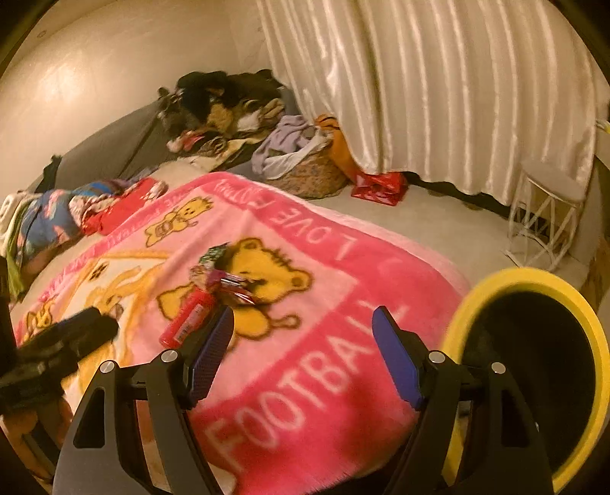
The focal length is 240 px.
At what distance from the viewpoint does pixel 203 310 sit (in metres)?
0.264

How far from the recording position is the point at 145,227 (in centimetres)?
58.1

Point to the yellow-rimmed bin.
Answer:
(533,365)

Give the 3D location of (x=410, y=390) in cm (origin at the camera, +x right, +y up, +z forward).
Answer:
(3.8, -5.1, 6.7)

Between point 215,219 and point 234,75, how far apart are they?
1841 millimetres

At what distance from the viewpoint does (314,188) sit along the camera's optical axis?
1.454m

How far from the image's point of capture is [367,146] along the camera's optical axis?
127.2 centimetres

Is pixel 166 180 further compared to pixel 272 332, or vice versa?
pixel 166 180

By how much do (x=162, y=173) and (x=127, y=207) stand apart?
0.642 metres

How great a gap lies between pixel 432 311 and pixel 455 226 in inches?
42.46

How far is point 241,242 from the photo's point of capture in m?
0.375

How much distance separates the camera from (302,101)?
1.557 meters

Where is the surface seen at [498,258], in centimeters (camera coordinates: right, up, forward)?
(92.4, -4.1, 82.3)

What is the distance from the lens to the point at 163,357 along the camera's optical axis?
7.0 centimetres

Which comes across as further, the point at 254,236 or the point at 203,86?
the point at 203,86

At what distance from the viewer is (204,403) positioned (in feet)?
0.587

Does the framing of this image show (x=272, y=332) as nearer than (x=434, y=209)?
Yes

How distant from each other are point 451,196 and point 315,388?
1457mm
